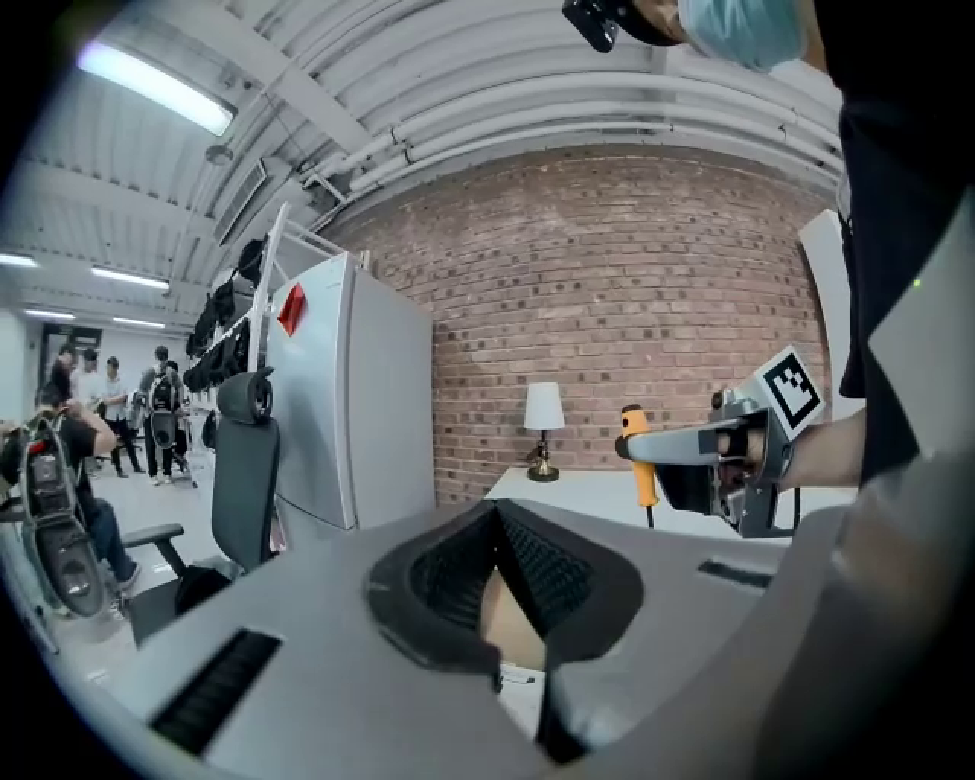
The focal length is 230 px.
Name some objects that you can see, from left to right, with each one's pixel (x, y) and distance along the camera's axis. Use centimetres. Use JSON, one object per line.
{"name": "red cloth", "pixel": [290, 316], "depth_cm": 62.4}
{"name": "white refrigerator", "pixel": [352, 412], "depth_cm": 64.4}
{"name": "table lamp", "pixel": [544, 413], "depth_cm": 85.6}

